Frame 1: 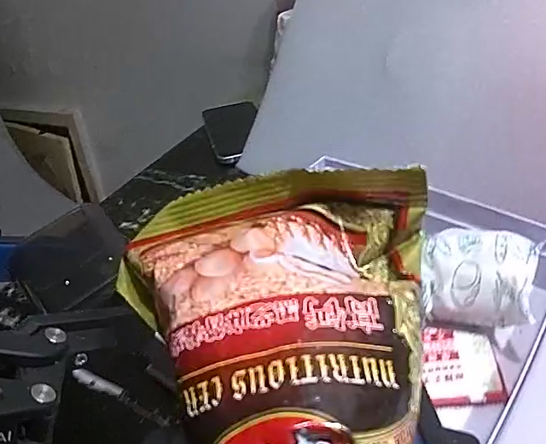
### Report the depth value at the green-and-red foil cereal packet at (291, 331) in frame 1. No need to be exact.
9 cm

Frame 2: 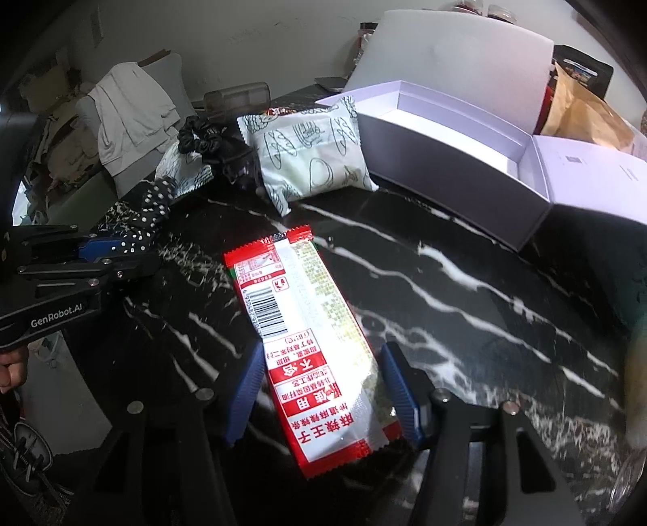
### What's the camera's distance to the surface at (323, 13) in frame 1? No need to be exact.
48 cm

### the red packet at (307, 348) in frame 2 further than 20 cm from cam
Nope

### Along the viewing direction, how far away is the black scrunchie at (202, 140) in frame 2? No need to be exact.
15 cm

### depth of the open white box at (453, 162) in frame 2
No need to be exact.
16 cm

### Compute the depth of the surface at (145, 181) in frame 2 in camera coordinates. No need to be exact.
24 cm

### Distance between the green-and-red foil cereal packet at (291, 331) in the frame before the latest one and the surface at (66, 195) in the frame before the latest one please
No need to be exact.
114 cm

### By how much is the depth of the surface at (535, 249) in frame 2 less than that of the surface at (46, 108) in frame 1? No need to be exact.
89 cm

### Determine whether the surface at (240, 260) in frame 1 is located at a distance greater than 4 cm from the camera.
Yep

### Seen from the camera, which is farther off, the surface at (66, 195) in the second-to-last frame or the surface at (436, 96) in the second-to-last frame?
The surface at (66, 195) in the second-to-last frame

